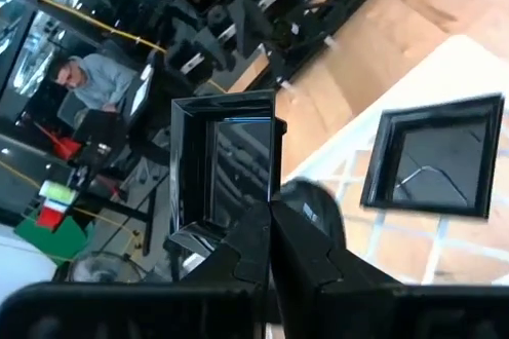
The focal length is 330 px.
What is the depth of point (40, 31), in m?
2.855
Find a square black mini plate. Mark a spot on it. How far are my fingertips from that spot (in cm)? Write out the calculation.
Where the fingertips would meet: at (270, 215), depth ≈ 11.0 cm
Square black mini plate: at (434, 152), depth ≈ 17.2 cm
Ahead = object depth - fingertip depth = 17.2 - 11.0 = 6.2 cm
Right of the fingertips ≈ 9.2 cm
Down from the fingertips ≈ -2.2 cm
Distance = √(ahead² + right² + down²) = √(6.2² + 9.2² + (-2.2)²) = 11.3 cm
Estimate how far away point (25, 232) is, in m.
3.859
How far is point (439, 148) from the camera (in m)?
0.171
